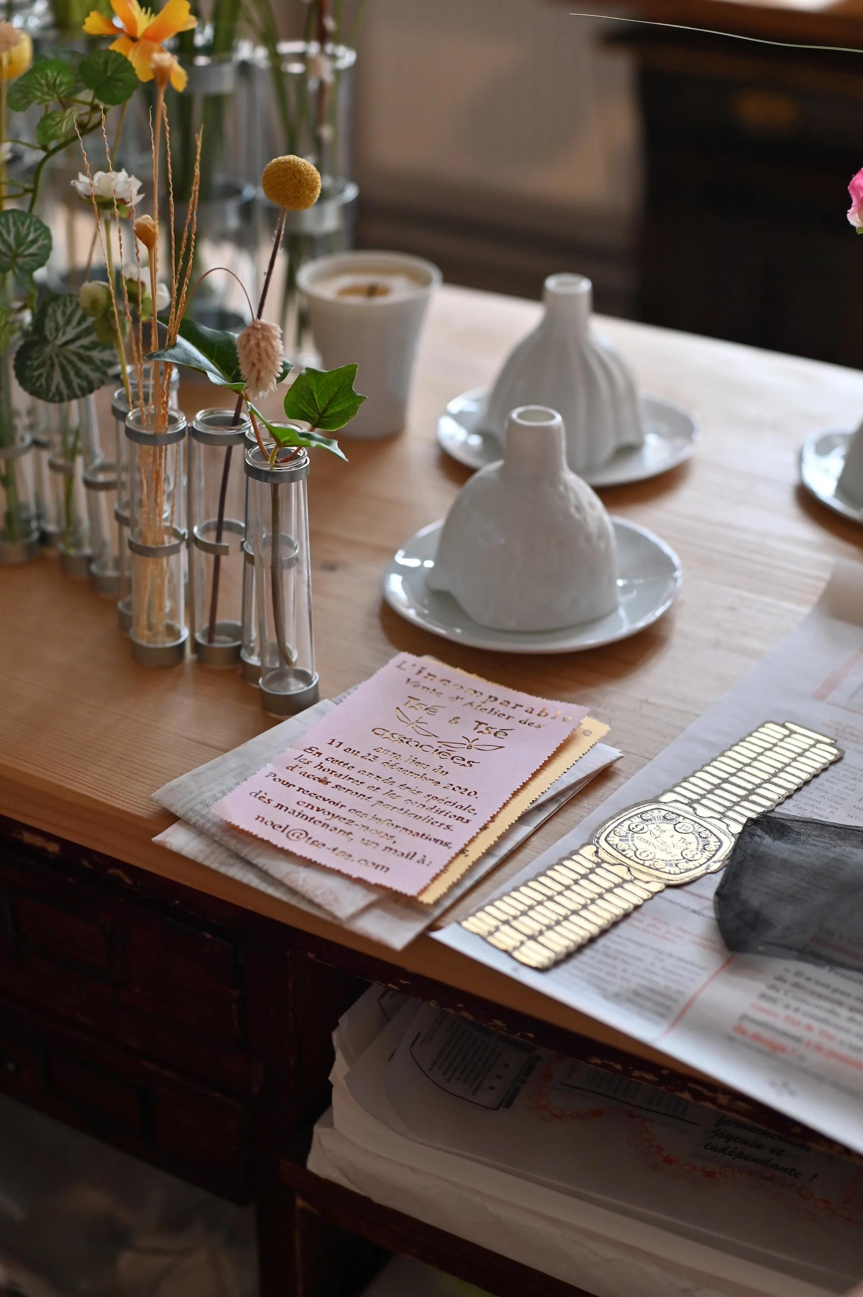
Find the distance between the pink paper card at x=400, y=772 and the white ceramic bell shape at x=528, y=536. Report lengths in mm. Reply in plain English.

Approximately 147 mm.

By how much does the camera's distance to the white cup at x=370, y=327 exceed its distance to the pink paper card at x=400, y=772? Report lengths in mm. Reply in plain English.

That's about 277 mm.

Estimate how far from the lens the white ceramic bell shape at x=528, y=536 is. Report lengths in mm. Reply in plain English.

The depth is 949 mm.

